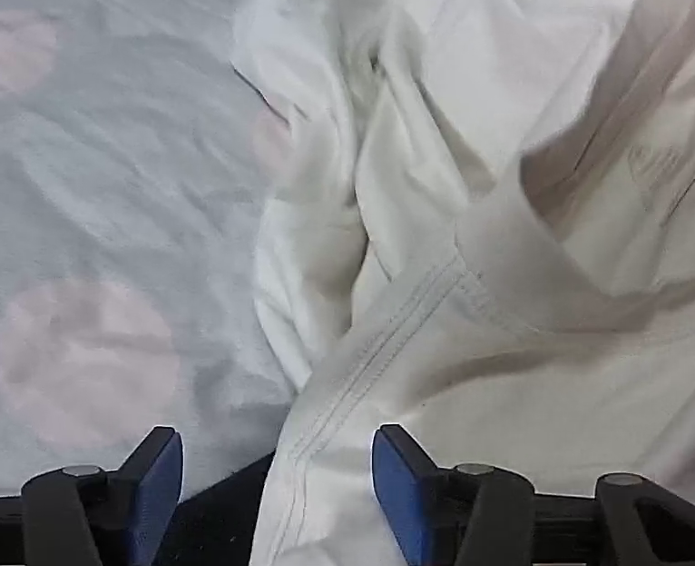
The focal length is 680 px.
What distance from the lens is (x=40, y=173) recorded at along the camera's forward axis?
0.257 metres

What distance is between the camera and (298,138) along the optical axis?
0.865 feet

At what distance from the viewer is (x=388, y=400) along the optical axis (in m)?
0.190

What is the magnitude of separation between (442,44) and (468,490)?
210 millimetres

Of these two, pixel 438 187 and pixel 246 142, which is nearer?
pixel 438 187

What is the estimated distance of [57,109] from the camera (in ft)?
0.887

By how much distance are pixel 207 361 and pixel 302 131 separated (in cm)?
9.9

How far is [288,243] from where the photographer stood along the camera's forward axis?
0.769 ft

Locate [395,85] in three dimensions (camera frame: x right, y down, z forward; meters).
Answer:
(0.020, -0.079, 0.269)

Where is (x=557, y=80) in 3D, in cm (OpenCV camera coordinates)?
(7.6, -7.1, 22.8)

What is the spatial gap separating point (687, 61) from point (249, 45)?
190mm

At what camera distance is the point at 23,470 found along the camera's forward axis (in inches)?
8.04

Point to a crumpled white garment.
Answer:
(551,183)

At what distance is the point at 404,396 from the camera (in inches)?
7.52

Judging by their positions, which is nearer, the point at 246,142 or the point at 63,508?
the point at 63,508

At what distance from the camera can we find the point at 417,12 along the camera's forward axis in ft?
0.983

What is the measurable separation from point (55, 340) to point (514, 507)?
18.7cm

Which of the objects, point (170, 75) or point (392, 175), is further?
point (170, 75)
